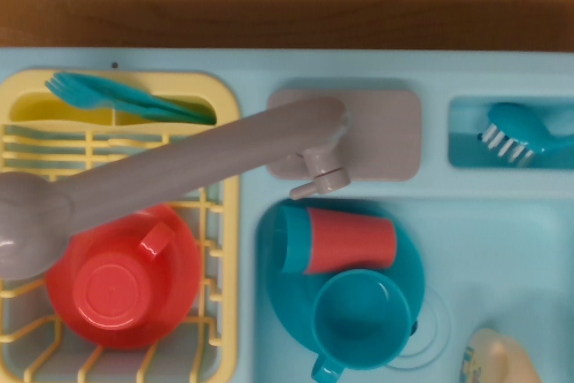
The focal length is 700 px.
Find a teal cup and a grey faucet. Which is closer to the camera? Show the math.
Teal cup: pixel (357, 318), depth ≈ 44.9 cm
Grey faucet: pixel (148, 184), depth ≈ 21.8 cm
Depths: 21.8 < 44.9
Answer: grey faucet
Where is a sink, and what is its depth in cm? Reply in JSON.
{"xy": [504, 247], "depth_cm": 45.0}
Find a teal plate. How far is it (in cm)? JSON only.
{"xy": [288, 299], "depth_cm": 44.1}
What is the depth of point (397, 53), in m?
0.392
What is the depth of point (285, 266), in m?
0.408
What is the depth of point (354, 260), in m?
0.415
